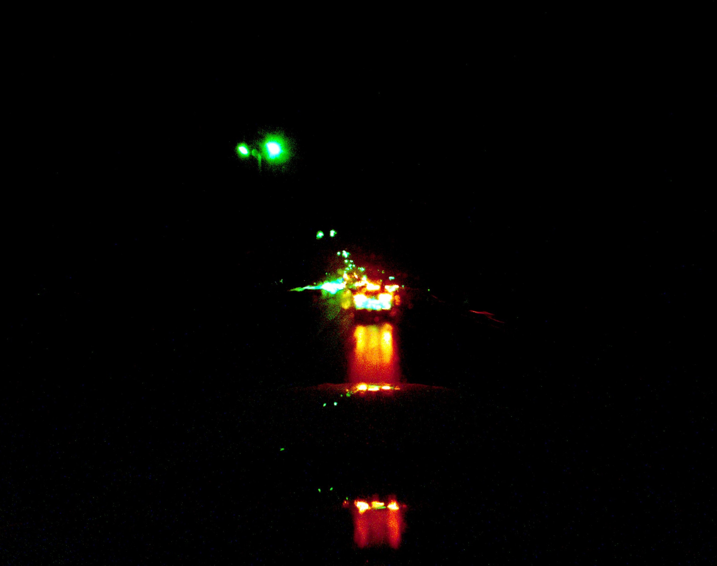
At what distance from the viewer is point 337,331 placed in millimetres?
8474

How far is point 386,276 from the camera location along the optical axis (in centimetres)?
7408

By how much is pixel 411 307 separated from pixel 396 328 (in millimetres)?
7384

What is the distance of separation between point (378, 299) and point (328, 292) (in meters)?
29.6

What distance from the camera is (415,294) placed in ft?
102

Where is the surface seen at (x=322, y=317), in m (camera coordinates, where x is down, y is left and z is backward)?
(1.63, 1.92, -12.41)

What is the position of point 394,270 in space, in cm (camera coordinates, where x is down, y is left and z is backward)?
(-298, -857, -7390)

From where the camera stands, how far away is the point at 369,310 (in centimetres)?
1158

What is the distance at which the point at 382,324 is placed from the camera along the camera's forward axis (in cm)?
1148

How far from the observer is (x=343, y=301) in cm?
7708

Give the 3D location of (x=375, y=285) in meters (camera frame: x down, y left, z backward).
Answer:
(0.18, -0.54, -11.93)

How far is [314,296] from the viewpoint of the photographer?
1206 inches

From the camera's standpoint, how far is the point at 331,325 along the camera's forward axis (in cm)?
968

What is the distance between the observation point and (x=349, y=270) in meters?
77.4
